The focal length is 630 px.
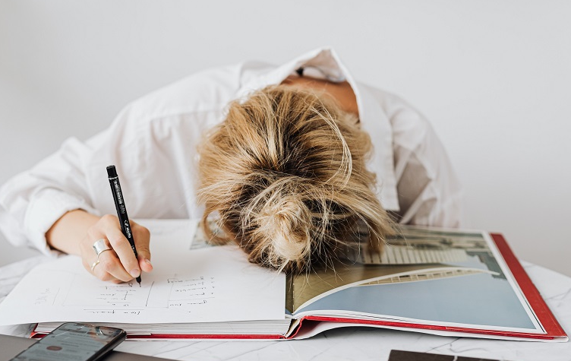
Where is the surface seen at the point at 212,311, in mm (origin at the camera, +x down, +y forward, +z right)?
(147, 700, -82)

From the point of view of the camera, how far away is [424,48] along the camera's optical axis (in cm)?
159

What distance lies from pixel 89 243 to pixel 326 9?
985 millimetres

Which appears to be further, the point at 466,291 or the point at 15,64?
the point at 15,64

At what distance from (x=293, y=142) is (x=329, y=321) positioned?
0.76ft

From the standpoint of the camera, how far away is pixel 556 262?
5.65ft

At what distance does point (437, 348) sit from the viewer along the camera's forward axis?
2.19 ft

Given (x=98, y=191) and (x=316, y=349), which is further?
(x=98, y=191)

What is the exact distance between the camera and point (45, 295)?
742mm

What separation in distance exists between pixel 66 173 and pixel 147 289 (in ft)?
1.37

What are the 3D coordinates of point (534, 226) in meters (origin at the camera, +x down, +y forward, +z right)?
(0.12, 1.70, 0.67)

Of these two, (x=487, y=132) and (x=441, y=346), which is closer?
(x=441, y=346)

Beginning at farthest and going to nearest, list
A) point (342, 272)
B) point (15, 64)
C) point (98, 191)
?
point (15, 64), point (98, 191), point (342, 272)

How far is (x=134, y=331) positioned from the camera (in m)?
0.69

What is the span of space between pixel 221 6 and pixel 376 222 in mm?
932

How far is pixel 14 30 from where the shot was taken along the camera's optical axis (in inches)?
59.0

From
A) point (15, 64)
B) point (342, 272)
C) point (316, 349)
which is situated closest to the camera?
point (316, 349)

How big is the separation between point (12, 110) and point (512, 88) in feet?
4.10

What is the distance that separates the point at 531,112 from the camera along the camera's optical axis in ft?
5.24

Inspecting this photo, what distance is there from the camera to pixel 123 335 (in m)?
0.65

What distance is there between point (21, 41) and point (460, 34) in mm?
1076

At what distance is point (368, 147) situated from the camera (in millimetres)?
933

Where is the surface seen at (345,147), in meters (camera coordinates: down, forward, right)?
(-0.04, 0.80, 0.08)
